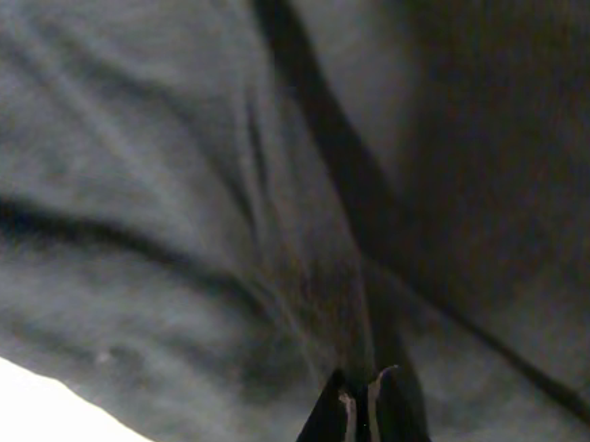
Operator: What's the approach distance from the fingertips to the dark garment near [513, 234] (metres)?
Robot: About 0.048 m.
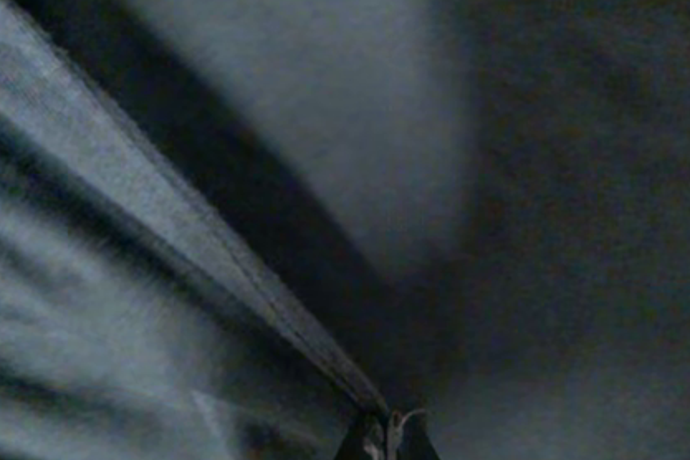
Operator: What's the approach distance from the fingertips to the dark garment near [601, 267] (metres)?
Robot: About 0.048 m.
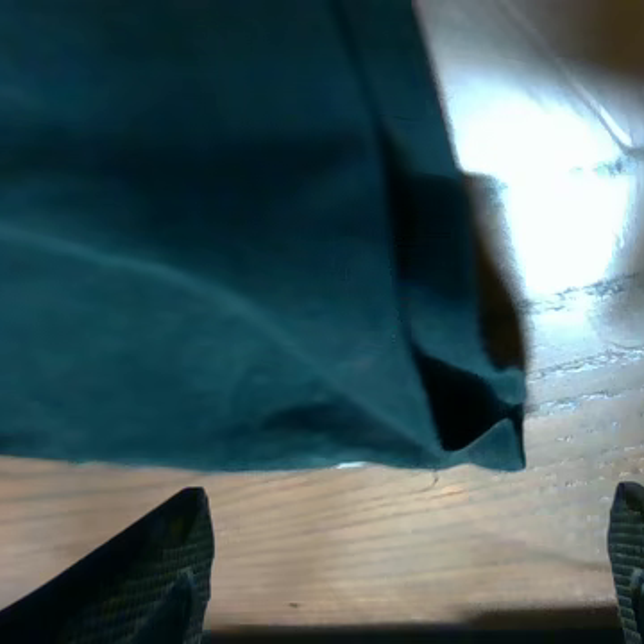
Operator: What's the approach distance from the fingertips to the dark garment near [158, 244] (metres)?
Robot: About 0.037 m.
